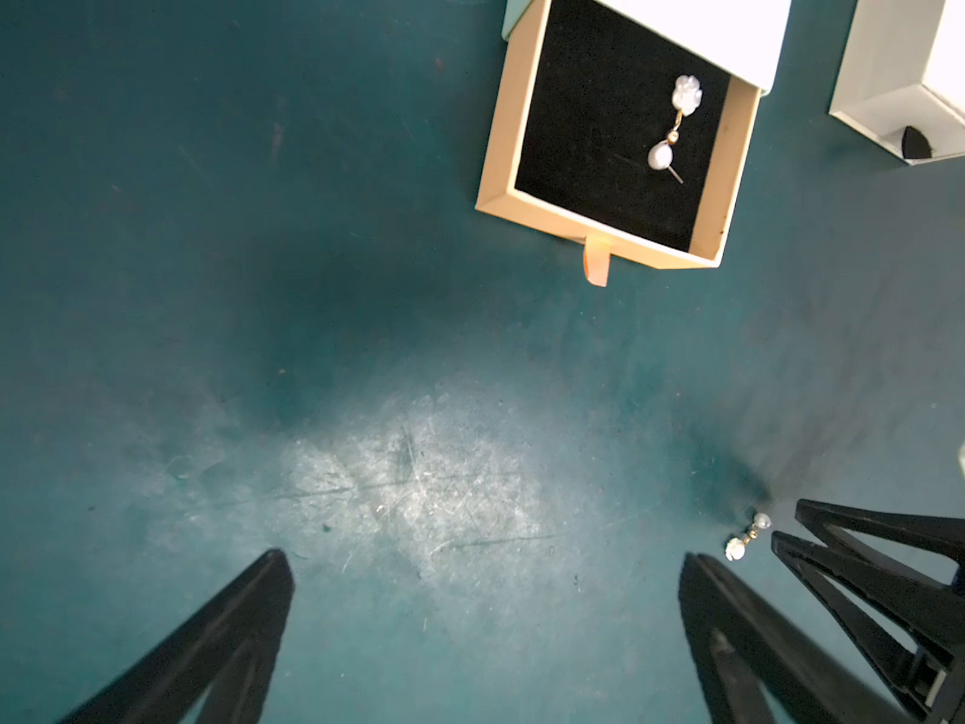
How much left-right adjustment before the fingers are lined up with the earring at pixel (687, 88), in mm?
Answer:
right: 70 millimeters
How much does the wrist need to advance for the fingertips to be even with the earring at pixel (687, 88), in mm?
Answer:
105 millimeters
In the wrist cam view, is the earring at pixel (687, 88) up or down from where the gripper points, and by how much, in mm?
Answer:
up: 101 millimeters
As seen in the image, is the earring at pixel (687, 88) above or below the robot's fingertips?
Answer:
above
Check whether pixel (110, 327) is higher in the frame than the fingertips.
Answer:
yes
